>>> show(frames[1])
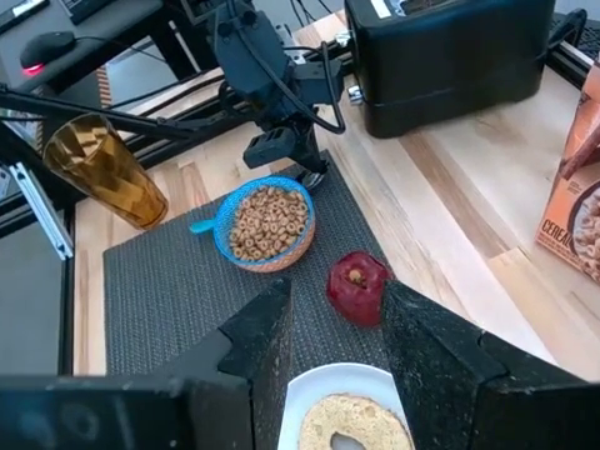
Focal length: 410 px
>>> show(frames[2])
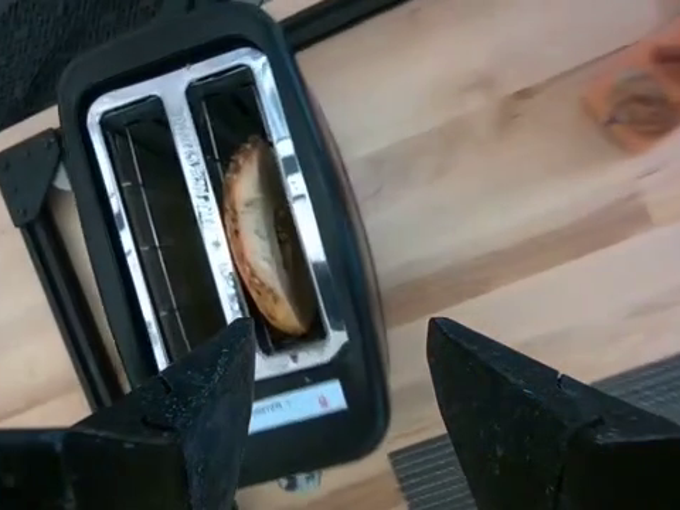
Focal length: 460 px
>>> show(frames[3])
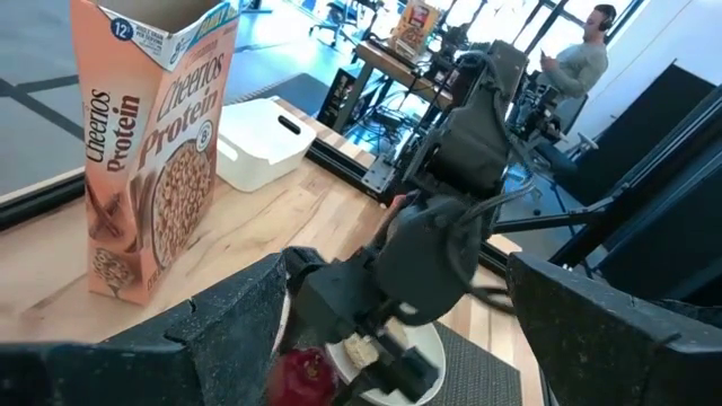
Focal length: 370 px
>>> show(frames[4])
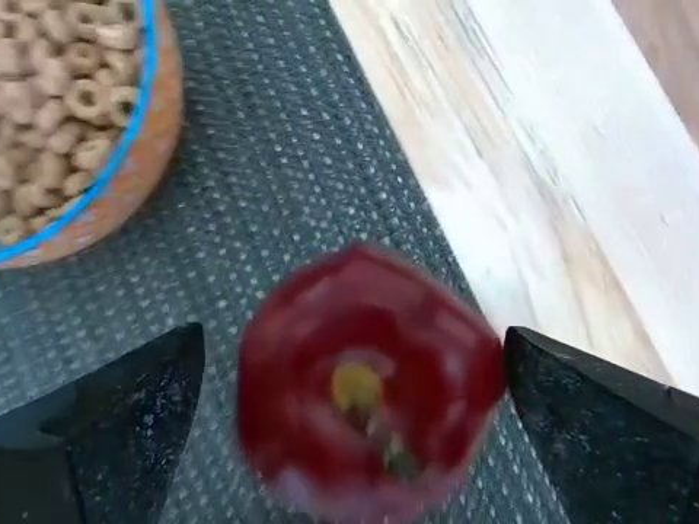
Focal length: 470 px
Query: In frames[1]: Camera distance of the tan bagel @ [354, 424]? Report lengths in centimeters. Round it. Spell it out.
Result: thirty-seven centimetres
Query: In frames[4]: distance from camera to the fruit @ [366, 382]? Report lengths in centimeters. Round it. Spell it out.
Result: ten centimetres
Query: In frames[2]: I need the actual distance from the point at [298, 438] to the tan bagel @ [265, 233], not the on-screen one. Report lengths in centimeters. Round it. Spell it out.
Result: nine centimetres
